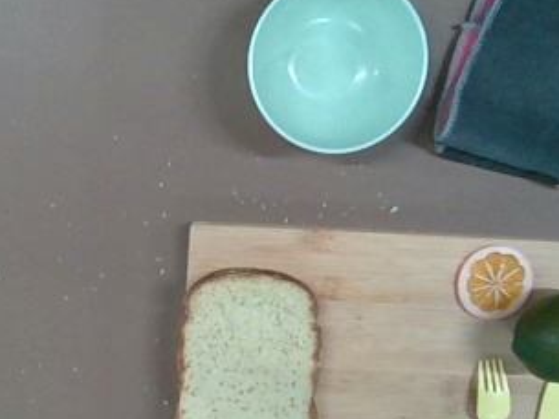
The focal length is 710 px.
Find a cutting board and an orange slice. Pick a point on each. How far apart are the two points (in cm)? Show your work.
Cutting board: at (400, 346), depth ≈ 55.0 cm
Orange slice: at (493, 282), depth ≈ 53.4 cm
Gap across the image ≈ 8.3 cm
Depth gap = 55.0 - 53.4 = 1.6 cm
Distance = √(gap across the image² + depth gap²) = √(8.3² + 1.6²) = 8.5 cm
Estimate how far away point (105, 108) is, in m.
0.535
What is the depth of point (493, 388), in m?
0.545
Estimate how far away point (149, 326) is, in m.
0.569
